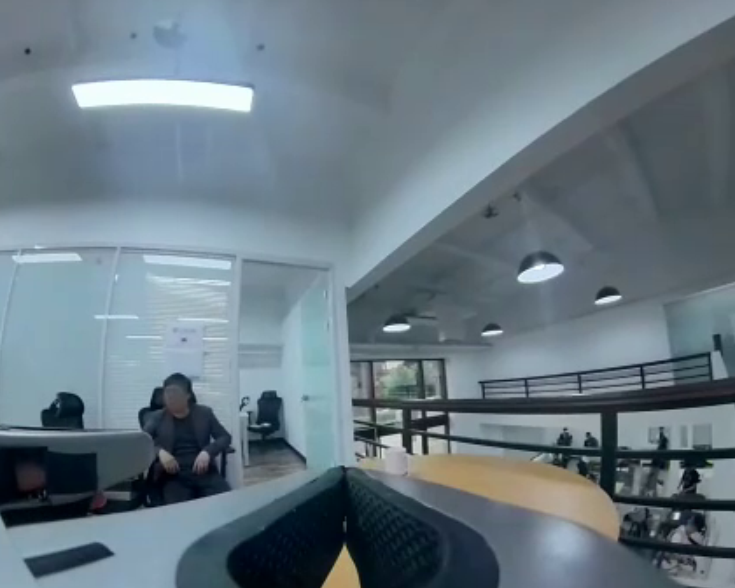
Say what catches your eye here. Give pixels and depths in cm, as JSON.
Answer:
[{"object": "tabletop", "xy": [522, 489], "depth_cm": 61.7}, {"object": "small white cup", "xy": [396, 461], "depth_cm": 81.0}]

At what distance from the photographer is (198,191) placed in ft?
7.411

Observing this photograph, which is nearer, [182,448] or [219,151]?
[182,448]

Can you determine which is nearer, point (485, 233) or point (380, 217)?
point (380, 217)

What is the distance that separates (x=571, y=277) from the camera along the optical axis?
16.132ft

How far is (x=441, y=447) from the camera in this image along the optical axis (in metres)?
5.874

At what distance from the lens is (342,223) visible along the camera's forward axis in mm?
2889

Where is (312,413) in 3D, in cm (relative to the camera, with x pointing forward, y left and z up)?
(266.7, 60.3, -130.5)

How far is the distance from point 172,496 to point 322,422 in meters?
1.560

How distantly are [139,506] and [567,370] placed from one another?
696.8 cm

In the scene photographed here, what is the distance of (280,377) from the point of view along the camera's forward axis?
191.36 inches

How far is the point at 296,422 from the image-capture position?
381.4 cm

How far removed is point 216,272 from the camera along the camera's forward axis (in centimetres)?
213.5

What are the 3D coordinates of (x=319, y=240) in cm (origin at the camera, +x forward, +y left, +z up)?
(269.9, 48.1, 54.9)

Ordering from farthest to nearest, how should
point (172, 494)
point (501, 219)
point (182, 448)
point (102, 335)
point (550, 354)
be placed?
point (550, 354), point (501, 219), point (102, 335), point (182, 448), point (172, 494)

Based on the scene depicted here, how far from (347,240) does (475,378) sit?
19.069 feet

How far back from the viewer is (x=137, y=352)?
1.603 metres

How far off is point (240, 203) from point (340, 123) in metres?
1.183
